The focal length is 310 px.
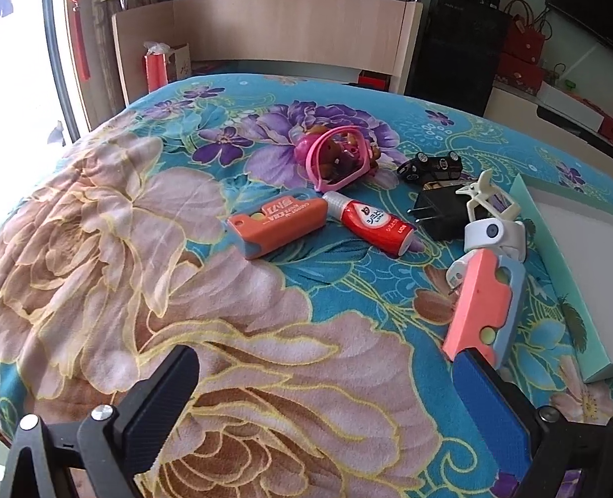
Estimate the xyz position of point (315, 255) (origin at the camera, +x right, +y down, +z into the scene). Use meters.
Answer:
(0.006, 0.005, 0.211)

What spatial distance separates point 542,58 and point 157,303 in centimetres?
194.8

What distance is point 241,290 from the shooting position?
0.618 feet

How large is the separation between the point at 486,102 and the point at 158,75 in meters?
1.476

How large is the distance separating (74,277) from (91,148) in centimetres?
19.7

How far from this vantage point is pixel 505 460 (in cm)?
5.7

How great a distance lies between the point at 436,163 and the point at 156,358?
0.280m

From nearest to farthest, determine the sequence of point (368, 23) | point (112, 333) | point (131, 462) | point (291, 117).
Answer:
point (131, 462)
point (112, 333)
point (291, 117)
point (368, 23)

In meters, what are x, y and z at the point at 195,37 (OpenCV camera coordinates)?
(-0.616, -1.142, 1.283)

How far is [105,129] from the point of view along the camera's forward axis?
0.328 metres

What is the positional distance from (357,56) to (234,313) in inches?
58.14

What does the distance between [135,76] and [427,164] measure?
145.7 cm

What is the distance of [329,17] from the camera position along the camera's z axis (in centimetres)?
112.4

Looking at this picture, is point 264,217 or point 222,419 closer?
point 222,419

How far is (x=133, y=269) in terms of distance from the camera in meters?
0.194

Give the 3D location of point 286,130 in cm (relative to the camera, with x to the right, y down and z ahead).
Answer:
(-2.4, -13.7, 33.5)

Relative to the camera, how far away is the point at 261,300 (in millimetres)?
184

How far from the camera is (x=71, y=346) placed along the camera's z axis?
0.149 m

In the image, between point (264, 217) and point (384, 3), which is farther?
point (384, 3)

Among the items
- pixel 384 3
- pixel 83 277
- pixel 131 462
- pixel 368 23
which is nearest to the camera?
pixel 131 462

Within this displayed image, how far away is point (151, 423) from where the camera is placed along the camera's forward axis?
2.73 inches

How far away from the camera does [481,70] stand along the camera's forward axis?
98.9 centimetres
